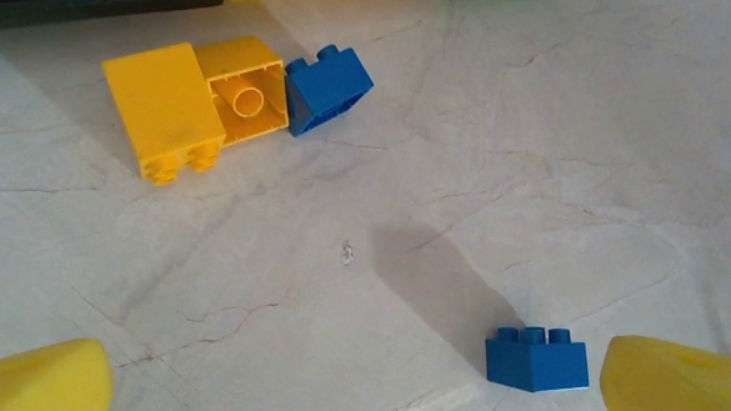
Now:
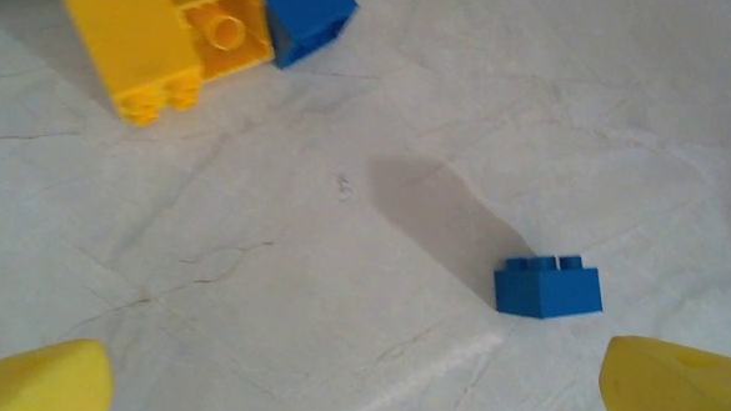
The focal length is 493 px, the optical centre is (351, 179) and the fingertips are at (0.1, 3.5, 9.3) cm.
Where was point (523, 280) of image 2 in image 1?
[514, 350]
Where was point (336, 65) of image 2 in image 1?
[346, 135]
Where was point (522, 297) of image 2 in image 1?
[513, 368]
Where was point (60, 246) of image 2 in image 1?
[71, 300]
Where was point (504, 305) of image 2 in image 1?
[494, 374]
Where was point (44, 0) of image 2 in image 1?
[77, 62]
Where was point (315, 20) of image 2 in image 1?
[333, 95]
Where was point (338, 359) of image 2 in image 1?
out of view
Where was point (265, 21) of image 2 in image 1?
[284, 93]
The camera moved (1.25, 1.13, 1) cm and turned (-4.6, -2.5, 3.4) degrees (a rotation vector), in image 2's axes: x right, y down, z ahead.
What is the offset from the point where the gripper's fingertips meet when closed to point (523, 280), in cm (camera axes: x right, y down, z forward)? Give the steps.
Match in image 1: (514, 350)
Lens distortion: small
Without the rotation = (514, 350) rotated by (4.6, 2.5, -3.4) degrees = (543, 299)
Parallax in x = 543 - 523 = 20 px
Pixels from centre = 543 - 351 = 192 px
Depth = (focal length * move right - pixels from centre * move ahead) / parallax = (493 * 1.25 - 192 * 1) / 20 = (616.25 - 192) / 20 = 424.25 / 20 = 21.2 cm
Right of the camera = (x - centre x) * depth / focal length = (523 - 351) * 21.2 / 493 = 7.4 cm
Down from the camera = (y - centre y) * depth / focal length = (280 - 179) * 21.2 / 493 = 4.3 cm
From the fingertips = (right, down, depth) - fingertips = (7.4, 4.3, 21.2) - (0.1, 3.5, 9.3) = (7.3, 0.8, 11.9) cm
Between the fingers? no
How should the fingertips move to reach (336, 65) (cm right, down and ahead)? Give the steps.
Match in image 1: (346, 135)
Lens distortion: small
Without the rotation = (346, 135) rotated by (4.6, 2.5, -3.4) degrees = (364, 94)
Parallax in y = 94 - 65 = 29 px
Pixels from centre = 94 - 179 = -85 px
Depth = (focal length * move down - pixels from centre * move ahead) / parallax = (493 * 1.13 - (-85) * 1) / 29 = (557.09 - (-85)) / 29 = 642.09 / 29 = 22.1 cm
Right of the camera = (x - centre x) * depth / focal length = (336 - 351) * 22.1 / 493 = -0.7 cm
Down from the camera = (y - centre y) * depth / focal length = (65 - 179) * 22.1 / 493 = -5.1 cm
From the fingertips = (right, down, depth) - fingertips = (-0.7, -5.1, 22.1) - (0.1, 3.5, 9.3) = (-0.8, -8.6, 12.8) cm
Between the fingers? no
